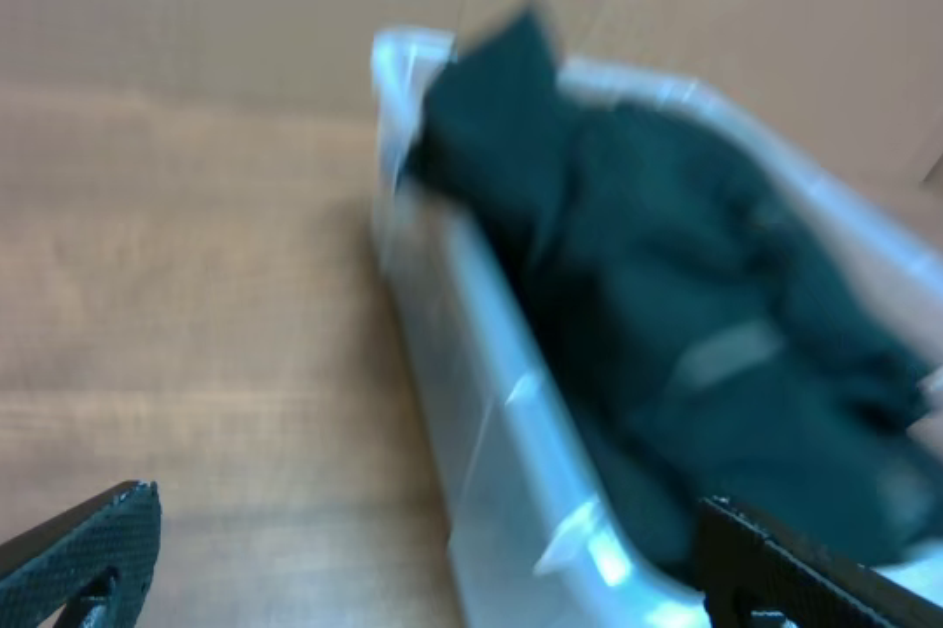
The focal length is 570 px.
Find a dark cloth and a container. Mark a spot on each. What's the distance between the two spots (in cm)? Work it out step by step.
Dark cloth: at (671, 271), depth ≈ 19.6 cm
Container: at (512, 531), depth ≈ 18.7 cm
Gap across the image ≈ 10.3 cm
Depth gap = 19.6 - 18.7 = 0.9 cm
Distance = √(gap across the image² + depth gap²) = √(10.3² + 0.9²) = 10.3 cm
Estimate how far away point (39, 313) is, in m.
0.316
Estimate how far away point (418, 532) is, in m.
0.269
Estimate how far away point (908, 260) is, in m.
0.309
